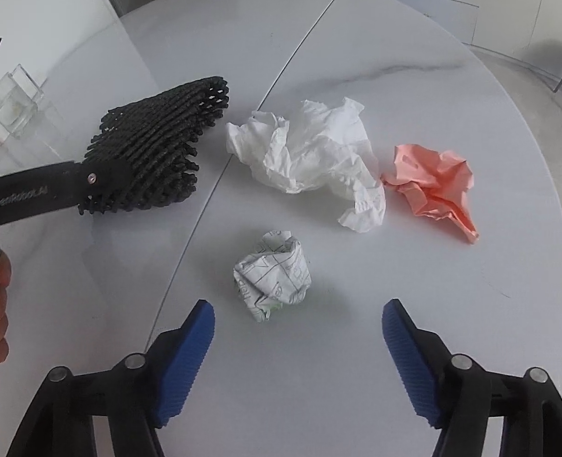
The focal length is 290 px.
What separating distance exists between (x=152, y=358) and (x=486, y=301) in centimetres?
15.0

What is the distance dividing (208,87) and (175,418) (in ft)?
0.703

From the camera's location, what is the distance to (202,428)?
0.394 ft

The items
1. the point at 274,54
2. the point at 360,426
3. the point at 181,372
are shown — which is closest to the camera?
the point at 181,372

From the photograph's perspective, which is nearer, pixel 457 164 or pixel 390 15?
pixel 457 164

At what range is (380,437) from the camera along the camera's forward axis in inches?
4.02

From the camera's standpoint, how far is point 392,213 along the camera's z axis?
5.88 inches

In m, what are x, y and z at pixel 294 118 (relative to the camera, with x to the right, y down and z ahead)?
(0.008, -0.065, 0.162)

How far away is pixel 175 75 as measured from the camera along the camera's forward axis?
0.272 metres

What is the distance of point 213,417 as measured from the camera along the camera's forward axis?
122 mm

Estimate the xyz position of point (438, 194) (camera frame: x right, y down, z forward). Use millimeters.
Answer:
(81, -18, 132)

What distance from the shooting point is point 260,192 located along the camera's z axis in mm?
174

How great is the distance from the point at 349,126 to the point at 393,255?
78 millimetres

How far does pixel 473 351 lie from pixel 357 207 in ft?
0.307

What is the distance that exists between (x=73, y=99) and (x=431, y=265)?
20.46 inches

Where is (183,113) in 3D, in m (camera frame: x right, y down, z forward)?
(-0.068, -0.079, 0.180)

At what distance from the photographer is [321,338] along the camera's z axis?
13.0 cm

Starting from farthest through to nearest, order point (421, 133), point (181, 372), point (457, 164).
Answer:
point (421, 133), point (457, 164), point (181, 372)

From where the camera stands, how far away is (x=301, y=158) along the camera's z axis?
0.481 ft

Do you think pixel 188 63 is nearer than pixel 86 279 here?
No

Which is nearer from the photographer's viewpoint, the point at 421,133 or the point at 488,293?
the point at 488,293

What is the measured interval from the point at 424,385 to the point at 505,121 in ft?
0.679

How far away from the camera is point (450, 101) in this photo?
178 millimetres
